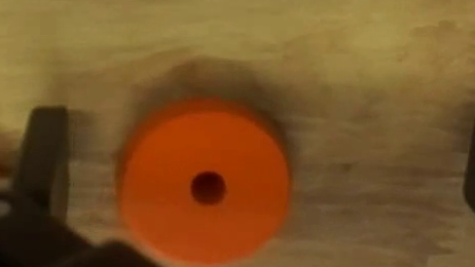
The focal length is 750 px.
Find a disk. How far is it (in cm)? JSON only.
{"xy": [205, 229], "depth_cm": 15.8}
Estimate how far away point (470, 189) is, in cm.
15.9
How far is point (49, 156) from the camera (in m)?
0.133
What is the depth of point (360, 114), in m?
0.163
